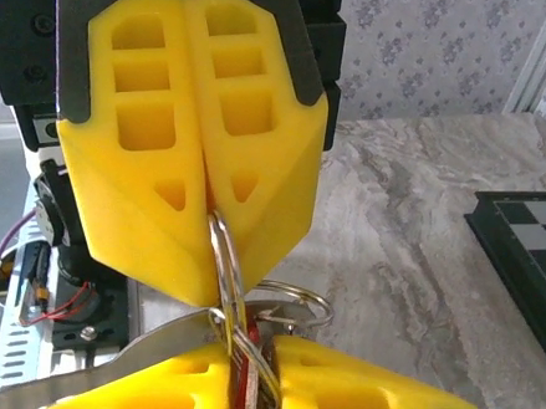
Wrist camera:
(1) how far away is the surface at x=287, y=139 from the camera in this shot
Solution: 8.8cm.
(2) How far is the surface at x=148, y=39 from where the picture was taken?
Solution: 10.0cm.
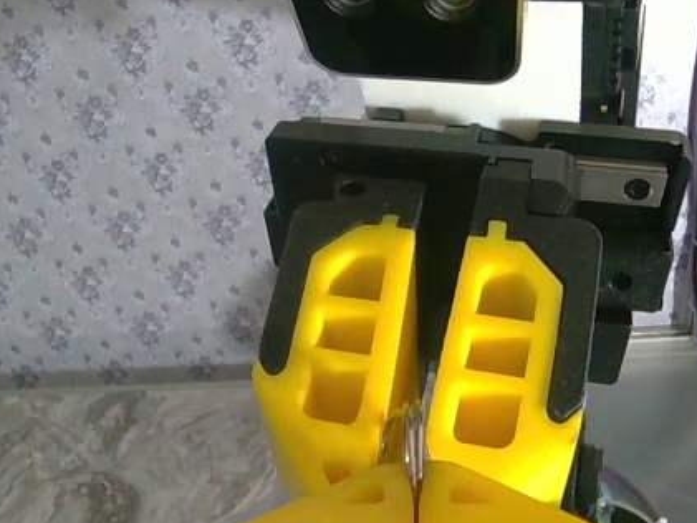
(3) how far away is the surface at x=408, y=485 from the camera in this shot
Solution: 8.2cm.
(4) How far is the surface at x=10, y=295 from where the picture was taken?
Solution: 81.6cm.
